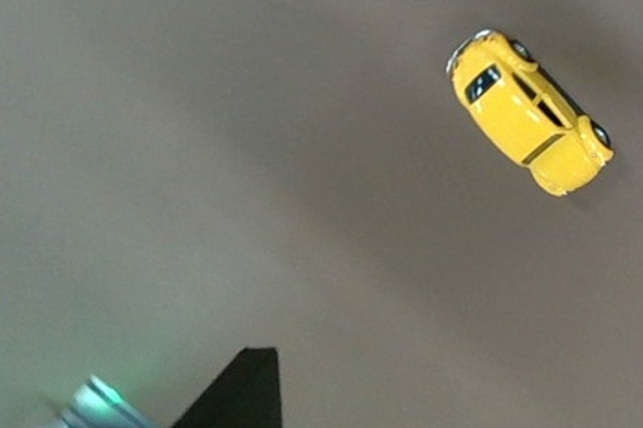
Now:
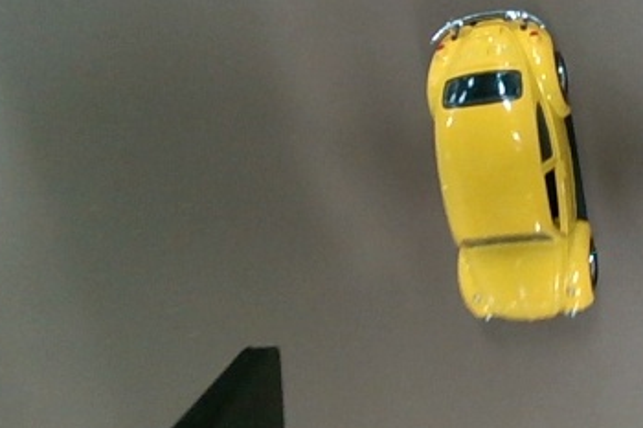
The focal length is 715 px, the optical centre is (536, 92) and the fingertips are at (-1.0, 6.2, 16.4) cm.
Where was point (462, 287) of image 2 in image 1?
[541, 186]
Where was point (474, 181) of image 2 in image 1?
[508, 130]
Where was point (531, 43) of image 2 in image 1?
[493, 45]
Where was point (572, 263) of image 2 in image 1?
[586, 141]
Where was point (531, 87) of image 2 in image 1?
[505, 68]
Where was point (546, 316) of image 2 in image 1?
[593, 176]
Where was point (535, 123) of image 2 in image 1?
[517, 85]
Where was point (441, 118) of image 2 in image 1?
[473, 109]
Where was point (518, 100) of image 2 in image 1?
[503, 78]
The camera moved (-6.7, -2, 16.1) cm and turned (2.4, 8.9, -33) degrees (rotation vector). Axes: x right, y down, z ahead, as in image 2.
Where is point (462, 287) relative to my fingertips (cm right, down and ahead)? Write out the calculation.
Match in image 1: (541, 186)
Lens distortion: small
With the camera's turn undone = (541, 186) rotated by (-2.4, -8.9, 33) degrees = (373, 172)
Parallax in y = 172 - 287 = -115 px
Pixels from centre = 172 - 92 = 80 px
Depth = (focal length × move down - pixels from centre × move ahead) / parallax = (715 × (-2) - 80 × 16.1) / (-115) = (-1430 - 1288) / (-115) = -2718 / (-115) = 23.6 cm
Right of the camera = (x - centre x) × depth / focal length = (462 - 536) × 23.6 / 715 = -2.4 cm
Down from the camera = (y - centre y) × depth / focal length = (287 - 92) × 23.6 / 715 = 6.4 cm
Offset = (right, down, depth) - fingertips = (-2.4, 6.4, 23.6) - (-1.0, 6.2, 16.4) = (-1.4, 0.2, 7.2) cm
If I closed now, would that point be between the fingertips? no
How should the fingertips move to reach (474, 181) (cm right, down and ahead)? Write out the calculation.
Match in image 1: (508, 130)
Lens distortion: small
With the camera's turn undone = (508, 130) rotated by (-2.4, -8.9, 33) degrees = (376, 106)
Parallax in x = 376 - 474 = -98 px
Pixels from centre = 376 - 536 = -160 px
Depth = (focal length × move right - pixels from centre × move ahead) / parallax = (715 × (-6.7) - (-160) × 16.1) / (-98) = (-4790.5 - (-2576)) / (-98) = -2214.5 / (-98) = 22.6 cm
Right of the camera = (x - centre x) × depth / focal length = (474 - 536) × 22.6 / 715 = -2.0 cm
Down from the camera = (y - centre y) × depth / focal length = (181 - 92) × 22.6 / 715 = 2.8 cm
Offset = (right, down, depth) - fingertips = (-2.0, 2.8, 22.6) - (-1.0, 6.2, 16.4) = (-1.0, -3.4, 6.2) cm
If I closed now, would that point be between the fingertips? no
